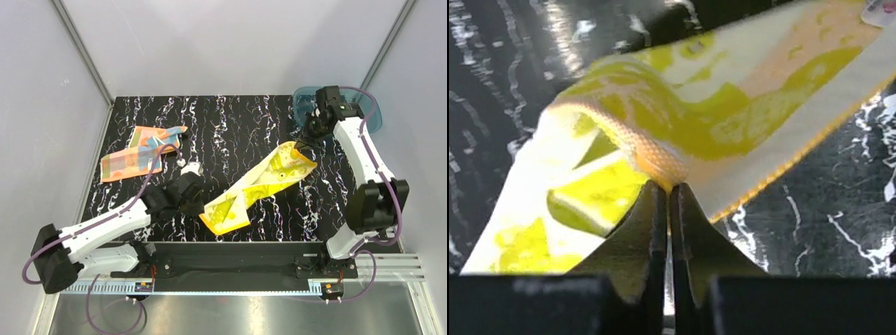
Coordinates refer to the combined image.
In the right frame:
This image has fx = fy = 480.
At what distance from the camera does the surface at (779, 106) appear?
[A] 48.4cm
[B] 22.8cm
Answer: B
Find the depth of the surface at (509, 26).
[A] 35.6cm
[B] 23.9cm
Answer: A
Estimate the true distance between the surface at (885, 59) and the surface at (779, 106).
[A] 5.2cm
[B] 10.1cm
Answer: A
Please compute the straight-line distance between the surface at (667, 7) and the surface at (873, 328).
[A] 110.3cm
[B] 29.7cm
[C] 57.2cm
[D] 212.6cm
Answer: B
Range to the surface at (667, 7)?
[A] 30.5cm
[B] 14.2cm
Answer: A
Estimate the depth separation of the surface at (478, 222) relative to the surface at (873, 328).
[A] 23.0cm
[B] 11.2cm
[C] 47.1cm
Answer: C
